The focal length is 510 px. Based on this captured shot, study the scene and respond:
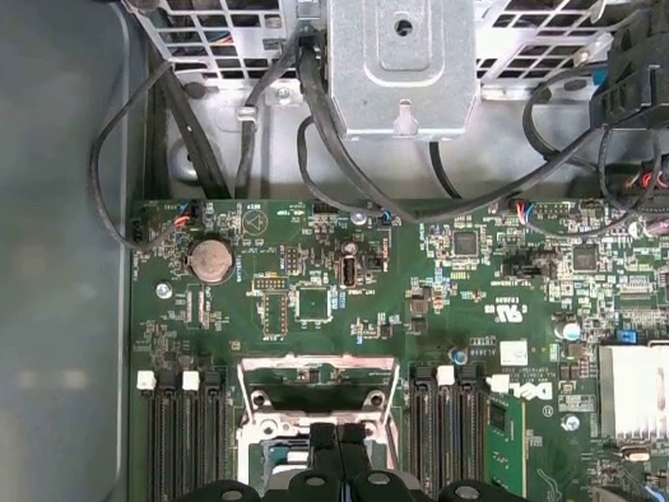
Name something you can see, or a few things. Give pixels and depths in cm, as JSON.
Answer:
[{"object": "cpu cover", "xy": [316, 368], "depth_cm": 24.3}, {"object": "finned heat sink", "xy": [654, 387], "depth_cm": 24.0}, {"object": "metal drive cage", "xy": [399, 40], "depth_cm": 16.9}]

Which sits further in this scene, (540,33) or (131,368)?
(131,368)

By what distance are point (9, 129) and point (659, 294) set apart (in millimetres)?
283

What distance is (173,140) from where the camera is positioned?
0.854 ft

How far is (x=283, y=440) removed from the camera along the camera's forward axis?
236 millimetres

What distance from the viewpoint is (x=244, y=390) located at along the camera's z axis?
23.3 cm

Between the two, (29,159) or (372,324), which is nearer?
(29,159)

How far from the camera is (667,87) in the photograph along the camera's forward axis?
0.179m

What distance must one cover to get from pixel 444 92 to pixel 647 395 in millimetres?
176

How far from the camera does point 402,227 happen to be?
0.249 meters

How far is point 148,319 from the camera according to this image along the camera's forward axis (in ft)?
0.789

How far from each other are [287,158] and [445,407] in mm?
145

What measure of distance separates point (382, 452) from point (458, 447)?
36mm

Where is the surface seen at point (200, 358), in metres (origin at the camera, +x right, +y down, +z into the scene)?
(-0.064, 0.052, 0.240)

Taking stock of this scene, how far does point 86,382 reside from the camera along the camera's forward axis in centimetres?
19.8

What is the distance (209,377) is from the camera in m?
0.232

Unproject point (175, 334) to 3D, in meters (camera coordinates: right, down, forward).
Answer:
(-0.077, 0.040, 0.241)
